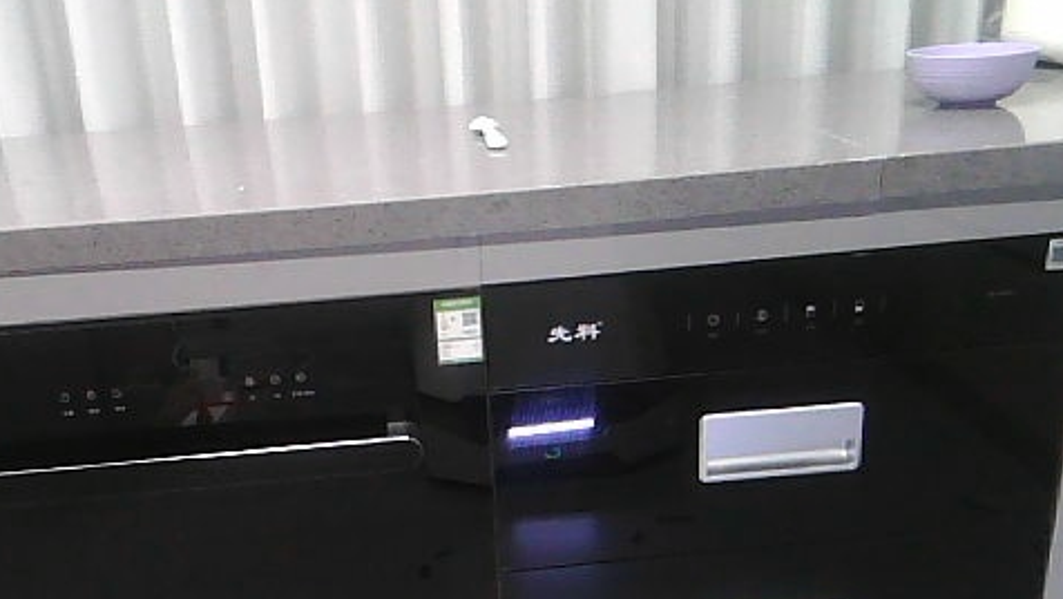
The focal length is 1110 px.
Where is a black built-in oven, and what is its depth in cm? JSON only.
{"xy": [780, 472], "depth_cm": 114.3}
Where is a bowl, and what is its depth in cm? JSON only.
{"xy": [970, 72], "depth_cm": 117.4}
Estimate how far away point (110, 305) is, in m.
1.028
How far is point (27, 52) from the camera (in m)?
1.574
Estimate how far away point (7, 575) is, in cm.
111.9
